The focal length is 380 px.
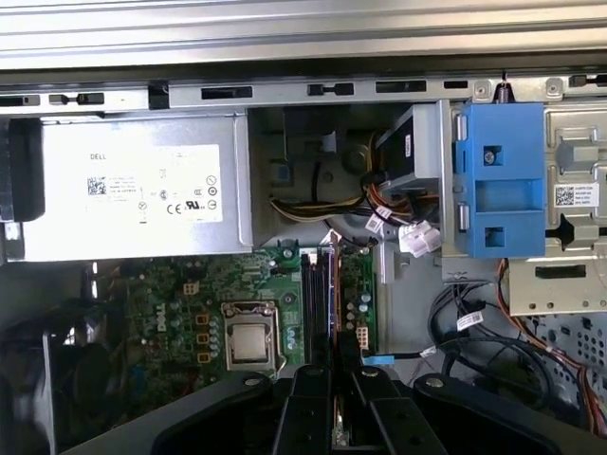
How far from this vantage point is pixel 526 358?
0.36 m

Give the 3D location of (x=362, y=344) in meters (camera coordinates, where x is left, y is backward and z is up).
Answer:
(-0.054, -0.347, -0.105)

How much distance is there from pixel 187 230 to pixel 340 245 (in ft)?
0.58

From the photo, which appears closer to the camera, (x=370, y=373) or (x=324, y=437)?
(x=324, y=437)

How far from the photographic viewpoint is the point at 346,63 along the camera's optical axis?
0.633 ft

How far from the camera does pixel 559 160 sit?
207 millimetres

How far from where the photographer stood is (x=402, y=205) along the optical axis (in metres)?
0.33

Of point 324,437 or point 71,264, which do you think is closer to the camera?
point 324,437

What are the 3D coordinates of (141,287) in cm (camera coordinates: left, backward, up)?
(15.4, -35.4, -5.3)

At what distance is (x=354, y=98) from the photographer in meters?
0.20

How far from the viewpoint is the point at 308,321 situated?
1.147ft

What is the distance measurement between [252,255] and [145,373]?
0.15 metres

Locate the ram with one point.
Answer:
(334, 303)

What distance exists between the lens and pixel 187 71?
193 millimetres

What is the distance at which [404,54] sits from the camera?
0.630 feet

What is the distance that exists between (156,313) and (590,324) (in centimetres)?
36.8

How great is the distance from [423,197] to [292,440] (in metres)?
0.30

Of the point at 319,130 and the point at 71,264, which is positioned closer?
the point at 319,130

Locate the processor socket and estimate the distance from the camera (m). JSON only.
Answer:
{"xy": [248, 339], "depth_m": 0.351}

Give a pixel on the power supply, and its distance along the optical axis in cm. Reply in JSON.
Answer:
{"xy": [134, 190], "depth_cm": 20.8}
